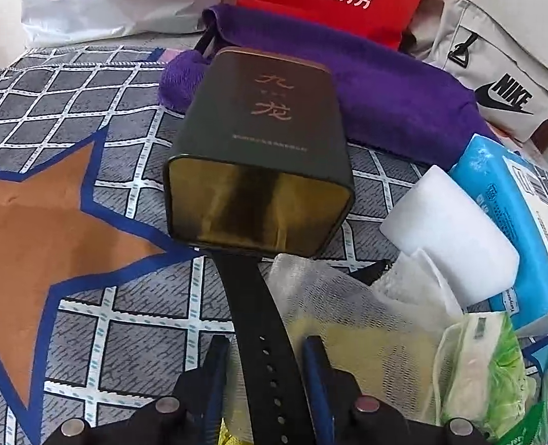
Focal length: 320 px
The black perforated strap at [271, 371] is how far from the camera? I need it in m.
Approx. 0.101m
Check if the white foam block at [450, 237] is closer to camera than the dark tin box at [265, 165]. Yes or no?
No
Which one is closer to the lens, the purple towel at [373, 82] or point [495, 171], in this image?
Point [495, 171]
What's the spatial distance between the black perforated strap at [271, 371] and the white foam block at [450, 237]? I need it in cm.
Approx. 12.1cm
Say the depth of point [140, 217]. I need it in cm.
Approx. 16.2cm
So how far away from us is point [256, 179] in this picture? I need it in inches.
Approx. 4.9in
